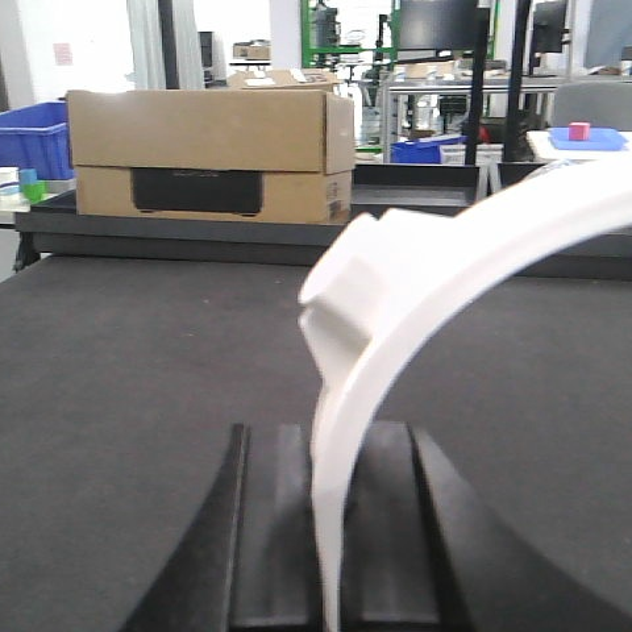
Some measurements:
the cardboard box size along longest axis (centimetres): 49
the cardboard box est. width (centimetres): 21
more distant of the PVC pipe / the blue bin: blue bin
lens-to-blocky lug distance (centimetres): 9
